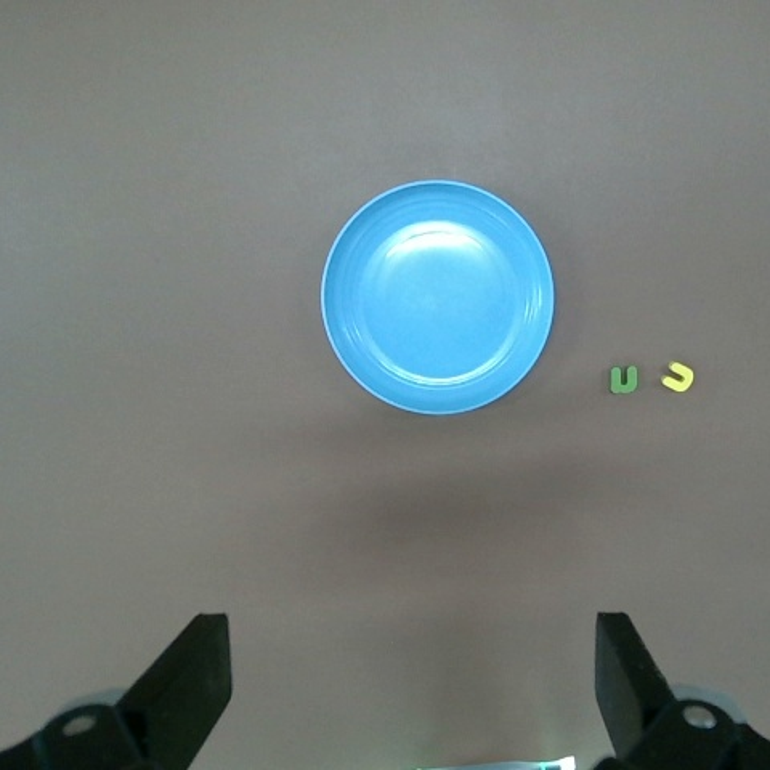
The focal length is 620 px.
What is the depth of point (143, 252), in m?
0.544
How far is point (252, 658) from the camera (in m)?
0.621
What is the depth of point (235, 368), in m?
0.564
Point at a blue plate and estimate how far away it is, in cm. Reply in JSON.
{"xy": [437, 287], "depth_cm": 54.4}
